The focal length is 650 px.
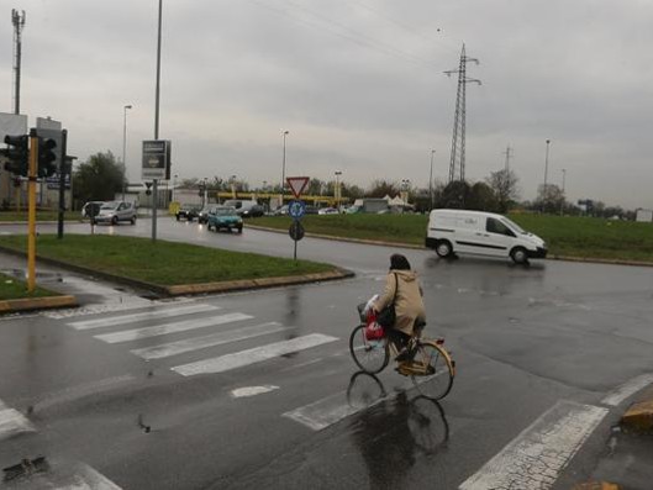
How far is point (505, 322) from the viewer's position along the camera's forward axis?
1104 centimetres

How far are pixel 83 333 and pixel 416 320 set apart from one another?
4627 millimetres

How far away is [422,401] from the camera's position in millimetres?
6348

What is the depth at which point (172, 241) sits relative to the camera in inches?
965

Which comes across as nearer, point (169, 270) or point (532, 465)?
point (532, 465)

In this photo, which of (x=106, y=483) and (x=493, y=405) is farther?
(x=493, y=405)

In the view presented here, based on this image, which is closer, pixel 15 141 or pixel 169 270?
pixel 15 141

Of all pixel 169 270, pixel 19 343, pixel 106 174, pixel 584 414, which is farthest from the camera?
pixel 106 174

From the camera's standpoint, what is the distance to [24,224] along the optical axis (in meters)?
35.3

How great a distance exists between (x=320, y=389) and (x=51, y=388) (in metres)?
2.61

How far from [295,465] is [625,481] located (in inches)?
93.1

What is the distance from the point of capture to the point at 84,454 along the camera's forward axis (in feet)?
15.3

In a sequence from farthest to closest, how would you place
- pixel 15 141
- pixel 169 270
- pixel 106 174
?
pixel 106 174
pixel 169 270
pixel 15 141

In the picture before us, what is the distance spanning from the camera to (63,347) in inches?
310

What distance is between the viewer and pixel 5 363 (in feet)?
23.0

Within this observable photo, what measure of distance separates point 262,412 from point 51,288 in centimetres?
806

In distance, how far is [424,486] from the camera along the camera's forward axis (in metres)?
4.43

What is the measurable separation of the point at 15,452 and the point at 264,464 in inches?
70.9

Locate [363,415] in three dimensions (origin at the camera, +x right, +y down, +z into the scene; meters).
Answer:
(0.33, 1.52, 5.85)

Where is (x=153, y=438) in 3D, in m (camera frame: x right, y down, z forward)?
(-1.34, 1.50, 5.02)

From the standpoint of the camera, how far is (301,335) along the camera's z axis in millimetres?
9213

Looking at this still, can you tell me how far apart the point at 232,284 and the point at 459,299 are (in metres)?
4.72

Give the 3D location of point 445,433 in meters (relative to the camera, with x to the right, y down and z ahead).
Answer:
(0.99, 1.58, 5.49)
